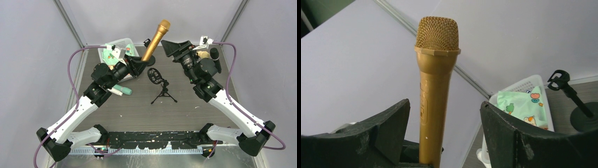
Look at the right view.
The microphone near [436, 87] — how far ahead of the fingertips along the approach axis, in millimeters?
18 mm
